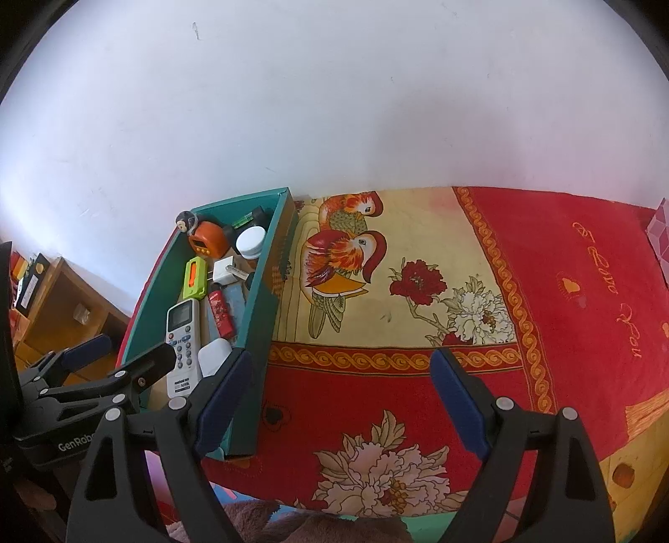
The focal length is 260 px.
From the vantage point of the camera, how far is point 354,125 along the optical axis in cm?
28.9

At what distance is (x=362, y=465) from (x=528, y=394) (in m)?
0.153

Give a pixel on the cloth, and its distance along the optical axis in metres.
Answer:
[418,293], 0.246 metres

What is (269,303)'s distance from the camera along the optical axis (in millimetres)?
249

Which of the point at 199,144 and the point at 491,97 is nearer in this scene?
the point at 491,97

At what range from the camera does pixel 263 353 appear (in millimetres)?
228

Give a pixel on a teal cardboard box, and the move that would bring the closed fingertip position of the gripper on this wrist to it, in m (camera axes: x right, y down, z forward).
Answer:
(261, 309), offset (-0.072, -0.010, 0.101)

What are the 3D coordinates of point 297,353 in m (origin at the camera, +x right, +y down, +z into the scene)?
(-0.039, 0.067, 0.233)

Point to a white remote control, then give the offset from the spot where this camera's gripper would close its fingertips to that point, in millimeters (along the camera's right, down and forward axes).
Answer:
[183,338], offset (-174, 28, 116)

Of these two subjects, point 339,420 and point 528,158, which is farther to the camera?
point 528,158

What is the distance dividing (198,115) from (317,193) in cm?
22.4

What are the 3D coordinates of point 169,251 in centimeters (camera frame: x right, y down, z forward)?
(-23.4, -4.1, 30.1)

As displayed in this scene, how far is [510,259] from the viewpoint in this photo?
0.813ft

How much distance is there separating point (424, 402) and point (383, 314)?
0.091m

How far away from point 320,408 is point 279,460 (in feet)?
0.197

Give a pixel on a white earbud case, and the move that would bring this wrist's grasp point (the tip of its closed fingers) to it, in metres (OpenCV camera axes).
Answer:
(213, 355), offset (-0.122, 0.036, 0.093)

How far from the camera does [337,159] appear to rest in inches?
13.04

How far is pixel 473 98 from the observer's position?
9.26 inches

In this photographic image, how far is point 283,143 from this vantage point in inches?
12.52

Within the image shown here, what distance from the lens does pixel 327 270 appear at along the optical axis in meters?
0.286
